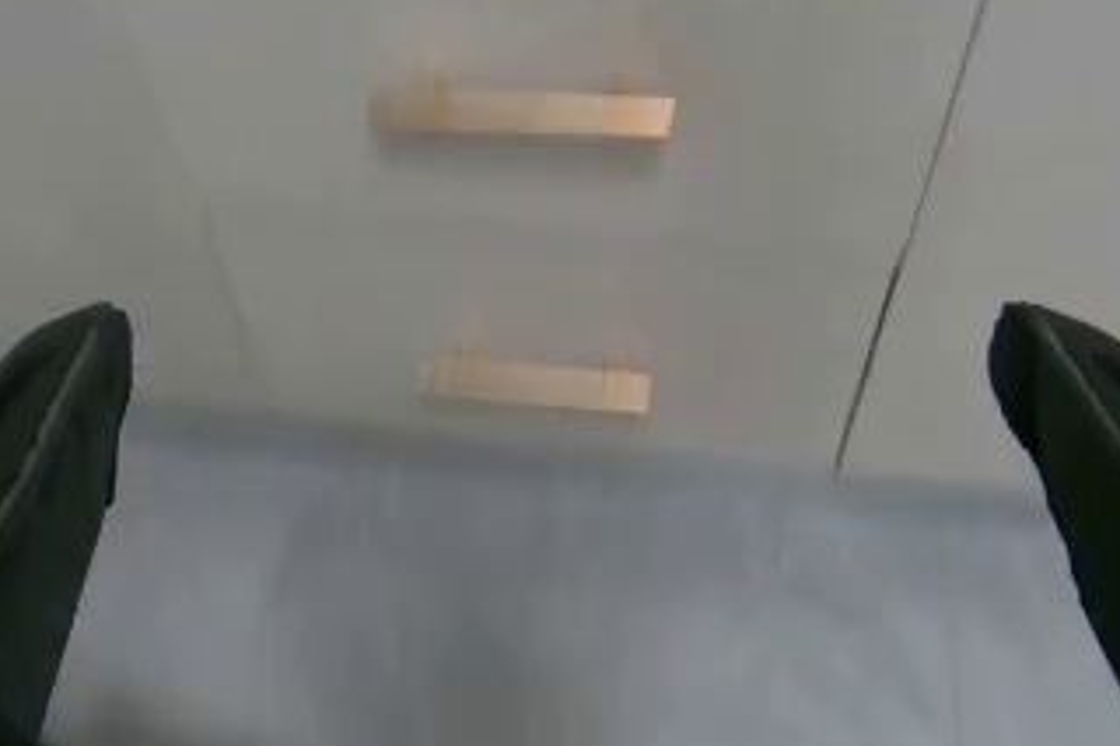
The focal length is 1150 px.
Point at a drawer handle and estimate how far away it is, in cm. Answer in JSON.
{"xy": [470, 380], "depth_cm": 78.0}
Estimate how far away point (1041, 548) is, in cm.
81.0
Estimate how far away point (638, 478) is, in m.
0.87
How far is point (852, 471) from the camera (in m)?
0.83
